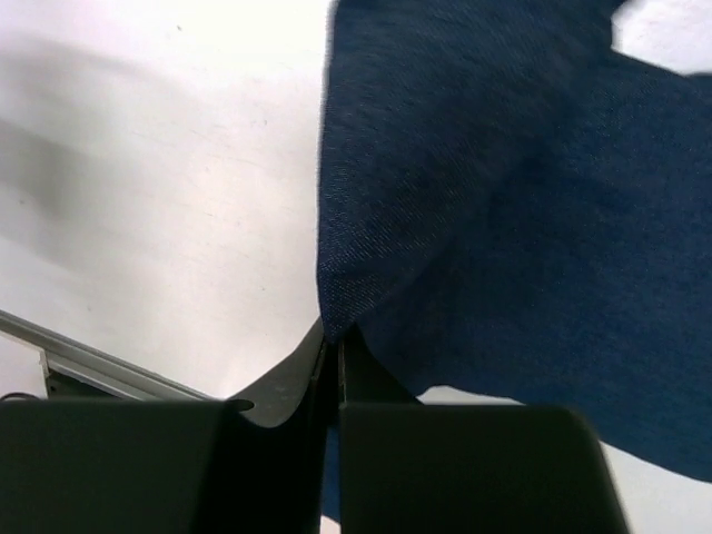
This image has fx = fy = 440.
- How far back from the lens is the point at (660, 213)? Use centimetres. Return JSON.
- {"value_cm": 21.0}
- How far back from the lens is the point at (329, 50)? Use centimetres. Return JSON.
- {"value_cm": 22.8}
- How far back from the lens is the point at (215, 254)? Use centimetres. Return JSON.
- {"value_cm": 32.0}
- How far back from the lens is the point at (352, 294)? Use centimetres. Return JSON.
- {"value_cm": 13.5}
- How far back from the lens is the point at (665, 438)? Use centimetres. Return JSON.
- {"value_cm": 25.7}
